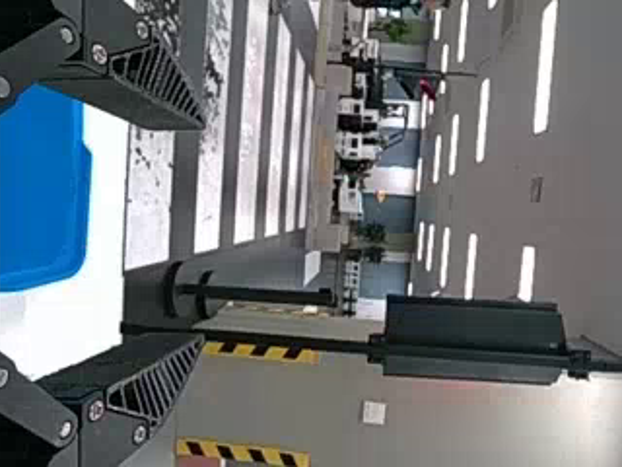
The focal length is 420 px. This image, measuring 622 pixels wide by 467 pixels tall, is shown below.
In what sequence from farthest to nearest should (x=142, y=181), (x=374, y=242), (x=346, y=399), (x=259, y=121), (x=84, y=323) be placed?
(x=374, y=242) > (x=259, y=121) > (x=346, y=399) > (x=142, y=181) > (x=84, y=323)

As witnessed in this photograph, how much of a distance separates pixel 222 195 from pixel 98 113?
257.2cm

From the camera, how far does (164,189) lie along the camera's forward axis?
224.4 centimetres

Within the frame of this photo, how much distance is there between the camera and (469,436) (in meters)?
2.298

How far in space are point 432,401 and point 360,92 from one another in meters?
8.130

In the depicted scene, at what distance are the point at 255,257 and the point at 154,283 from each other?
186.3 centimetres

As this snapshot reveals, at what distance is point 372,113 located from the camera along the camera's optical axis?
9.992 m

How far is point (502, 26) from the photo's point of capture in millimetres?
5674

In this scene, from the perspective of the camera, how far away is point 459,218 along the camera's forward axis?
24.247ft

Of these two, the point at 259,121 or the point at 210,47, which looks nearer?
the point at 210,47

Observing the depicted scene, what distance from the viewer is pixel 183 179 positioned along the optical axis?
8.084ft

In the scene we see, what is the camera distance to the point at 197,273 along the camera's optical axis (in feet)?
8.974

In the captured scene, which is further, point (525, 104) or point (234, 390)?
point (525, 104)

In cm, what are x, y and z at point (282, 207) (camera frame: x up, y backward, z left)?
(31.4, -507.6, 32.3)

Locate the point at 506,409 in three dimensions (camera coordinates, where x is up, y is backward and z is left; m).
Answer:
(-0.991, -2.262, -1.097)

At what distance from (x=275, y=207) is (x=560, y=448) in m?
3.398

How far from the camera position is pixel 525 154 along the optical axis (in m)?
4.481

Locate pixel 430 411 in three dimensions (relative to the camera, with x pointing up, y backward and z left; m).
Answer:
(-1.010, -2.327, -0.679)

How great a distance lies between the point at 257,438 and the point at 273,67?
10.587 feet

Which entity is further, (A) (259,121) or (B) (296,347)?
(A) (259,121)

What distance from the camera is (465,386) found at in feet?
7.527

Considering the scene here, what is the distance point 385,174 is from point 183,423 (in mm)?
11037

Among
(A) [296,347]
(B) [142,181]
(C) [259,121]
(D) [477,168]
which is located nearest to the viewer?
(A) [296,347]
